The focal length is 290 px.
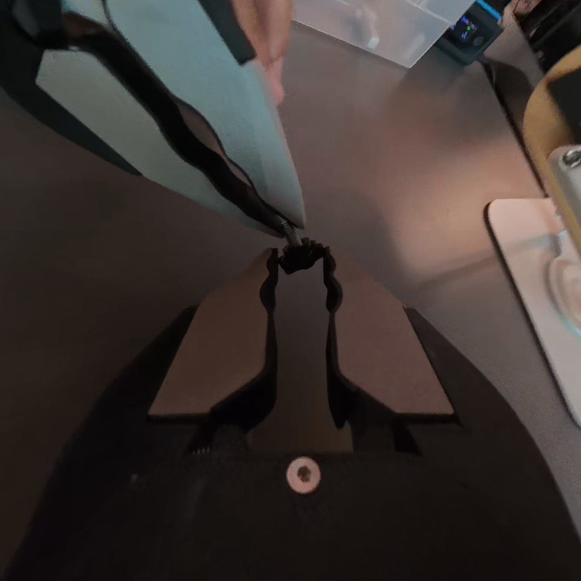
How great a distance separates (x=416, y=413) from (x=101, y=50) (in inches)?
5.51

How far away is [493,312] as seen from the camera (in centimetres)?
24.0

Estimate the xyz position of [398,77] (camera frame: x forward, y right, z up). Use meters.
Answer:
(0.287, 0.116, 0.227)

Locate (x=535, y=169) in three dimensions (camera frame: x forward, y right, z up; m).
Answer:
(0.339, 0.310, 0.155)

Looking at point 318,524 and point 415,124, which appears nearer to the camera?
point 318,524

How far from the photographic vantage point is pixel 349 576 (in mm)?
41

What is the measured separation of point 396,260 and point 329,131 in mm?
120

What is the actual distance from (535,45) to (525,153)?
39.9cm

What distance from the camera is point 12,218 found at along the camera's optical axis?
14.1cm

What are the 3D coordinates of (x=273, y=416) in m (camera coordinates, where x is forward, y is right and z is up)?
(0.158, -0.008, -0.066)

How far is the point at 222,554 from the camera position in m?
0.044

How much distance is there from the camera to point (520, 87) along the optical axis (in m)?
0.389

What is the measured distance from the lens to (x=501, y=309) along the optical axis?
24.4 centimetres

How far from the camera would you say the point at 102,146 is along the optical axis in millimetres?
111

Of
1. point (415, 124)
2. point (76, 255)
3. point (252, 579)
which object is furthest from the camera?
point (415, 124)

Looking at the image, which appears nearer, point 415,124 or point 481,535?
point 481,535

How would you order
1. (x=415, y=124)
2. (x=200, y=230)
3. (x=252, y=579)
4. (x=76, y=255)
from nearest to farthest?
1. (x=252, y=579)
2. (x=76, y=255)
3. (x=200, y=230)
4. (x=415, y=124)

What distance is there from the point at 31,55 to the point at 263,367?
12.4cm

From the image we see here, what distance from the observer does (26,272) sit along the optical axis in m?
0.138

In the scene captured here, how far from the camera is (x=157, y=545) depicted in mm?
45

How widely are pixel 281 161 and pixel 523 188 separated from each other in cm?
35.0

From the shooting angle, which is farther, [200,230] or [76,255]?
[200,230]
